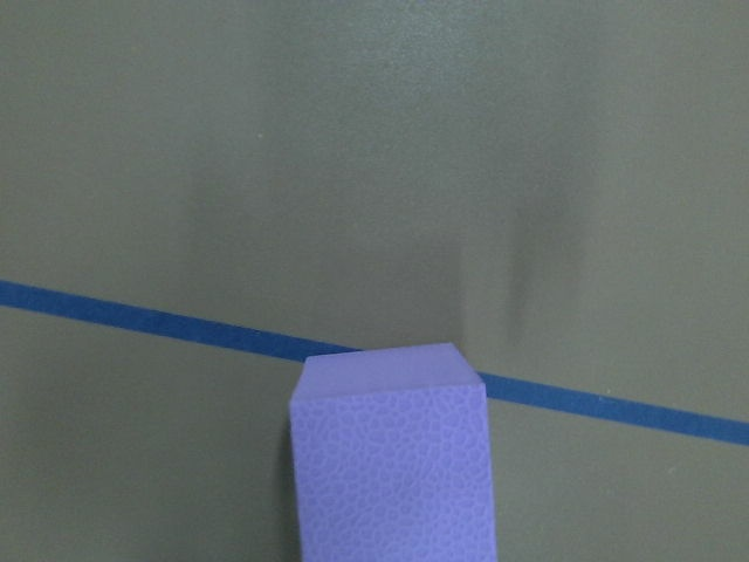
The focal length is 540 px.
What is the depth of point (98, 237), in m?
0.22
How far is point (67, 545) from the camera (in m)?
0.23
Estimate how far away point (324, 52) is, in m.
0.22
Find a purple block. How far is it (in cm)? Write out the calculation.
Location: (391, 432)
Opposite edges: (295, 465), (488, 451)
Size in pixels = sqrt((488 - 295)^2 + (465 - 451)^2) = 194 px
Physical size ≈ 5.7 cm
Distance = focal length * physical size / size in pixels = 540 * 5.7 / 194 = 15.9 cm
